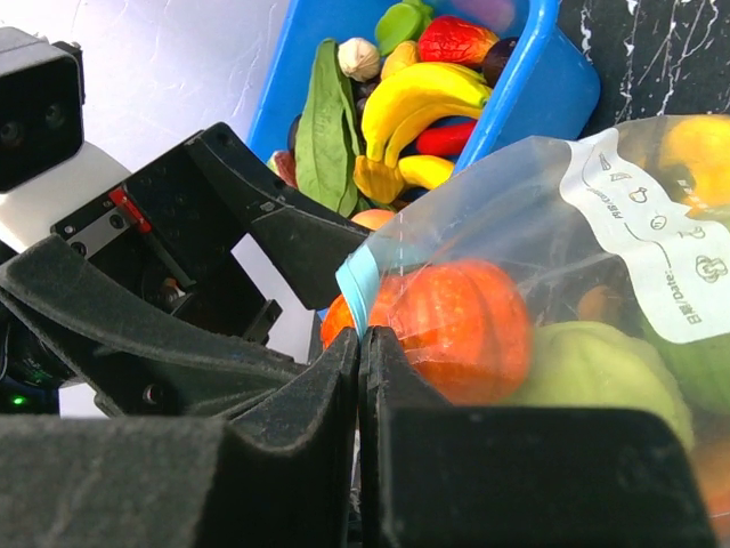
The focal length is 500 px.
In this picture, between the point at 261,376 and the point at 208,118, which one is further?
the point at 208,118

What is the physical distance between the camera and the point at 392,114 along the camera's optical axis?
48.0 centimetres

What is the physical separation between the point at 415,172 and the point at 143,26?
1.223ft

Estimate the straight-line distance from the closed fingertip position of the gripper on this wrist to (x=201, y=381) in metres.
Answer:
0.06

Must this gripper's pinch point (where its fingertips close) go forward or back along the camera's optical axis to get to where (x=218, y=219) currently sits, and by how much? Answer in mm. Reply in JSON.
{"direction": "forward", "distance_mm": 78}

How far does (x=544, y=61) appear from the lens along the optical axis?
0.31 m

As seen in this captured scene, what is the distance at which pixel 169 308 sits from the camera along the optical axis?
20.5cm

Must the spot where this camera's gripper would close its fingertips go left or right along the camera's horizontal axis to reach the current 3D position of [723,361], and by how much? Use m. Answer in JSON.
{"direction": "right", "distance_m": 0.109}

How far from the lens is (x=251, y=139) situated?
0.64 metres

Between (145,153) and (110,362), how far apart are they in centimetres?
50.8

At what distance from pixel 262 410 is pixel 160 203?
0.14 meters

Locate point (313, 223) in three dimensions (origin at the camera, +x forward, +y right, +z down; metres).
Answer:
(0.223, -0.023, -0.023)

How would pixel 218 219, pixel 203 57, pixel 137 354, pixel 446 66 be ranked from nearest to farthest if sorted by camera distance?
1. pixel 137 354
2. pixel 218 219
3. pixel 446 66
4. pixel 203 57

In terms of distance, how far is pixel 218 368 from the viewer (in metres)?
0.16

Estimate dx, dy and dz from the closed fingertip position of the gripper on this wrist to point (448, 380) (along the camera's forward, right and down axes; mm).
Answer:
(-10, 25, 12)

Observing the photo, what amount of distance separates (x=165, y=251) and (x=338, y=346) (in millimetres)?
109

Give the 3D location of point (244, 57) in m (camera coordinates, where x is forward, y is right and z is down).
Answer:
(0.655, -0.157, -0.283)

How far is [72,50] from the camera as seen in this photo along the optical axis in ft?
0.59

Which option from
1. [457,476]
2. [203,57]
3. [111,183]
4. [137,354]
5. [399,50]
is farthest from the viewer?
[203,57]

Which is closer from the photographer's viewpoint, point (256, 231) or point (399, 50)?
point (256, 231)

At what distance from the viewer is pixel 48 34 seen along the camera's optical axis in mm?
543

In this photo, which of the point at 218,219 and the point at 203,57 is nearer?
the point at 218,219

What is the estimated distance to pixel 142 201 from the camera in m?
0.20

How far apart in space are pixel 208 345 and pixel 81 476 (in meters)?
0.14

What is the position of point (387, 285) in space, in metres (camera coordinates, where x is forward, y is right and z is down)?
(0.164, 0.008, 0.004)

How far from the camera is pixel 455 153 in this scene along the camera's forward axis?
1.599ft

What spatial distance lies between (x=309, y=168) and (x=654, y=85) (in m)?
0.33
